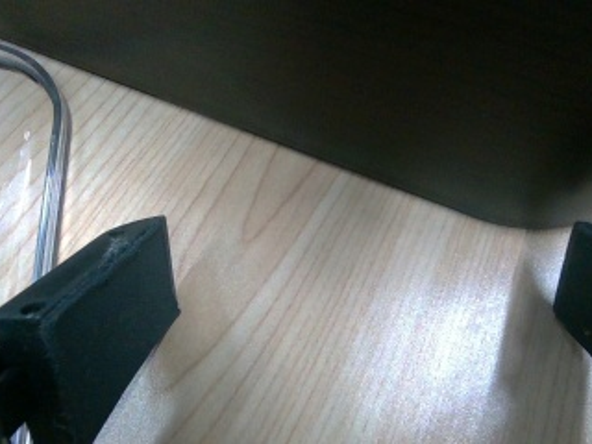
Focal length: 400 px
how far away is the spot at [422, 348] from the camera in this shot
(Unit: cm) It's roughly 9 cm from the lens.
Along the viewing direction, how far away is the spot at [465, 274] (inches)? I'd say 4 in.
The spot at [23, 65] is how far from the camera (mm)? Depth: 133 mm.
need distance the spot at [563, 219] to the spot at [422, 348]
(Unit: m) I'd say 0.05 m.
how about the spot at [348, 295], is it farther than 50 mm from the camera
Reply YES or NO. YES
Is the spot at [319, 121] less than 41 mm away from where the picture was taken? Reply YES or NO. NO
